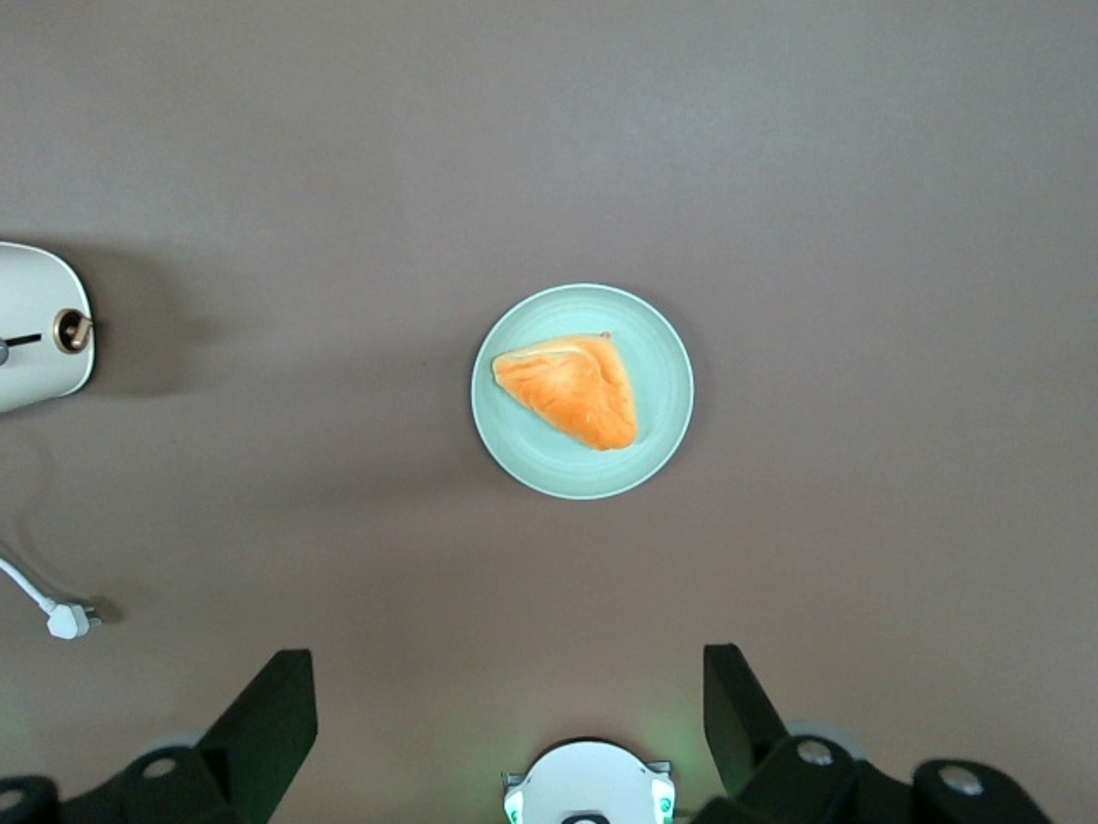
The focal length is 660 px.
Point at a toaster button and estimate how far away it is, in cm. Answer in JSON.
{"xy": [72, 332], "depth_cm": 56.2}
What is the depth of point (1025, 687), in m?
0.69
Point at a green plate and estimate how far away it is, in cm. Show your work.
Pixel: (585, 474)
Opposite edges: (472, 391), (692, 391)
Size in pixels = 692 - 472 = 220 px
True size ≈ 19.7 cm
Distance from the camera = focal length * true size / size in pixels = 660 * 19.7 / 220 = 59.1 cm
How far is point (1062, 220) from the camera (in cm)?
56.5
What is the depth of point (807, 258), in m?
0.58
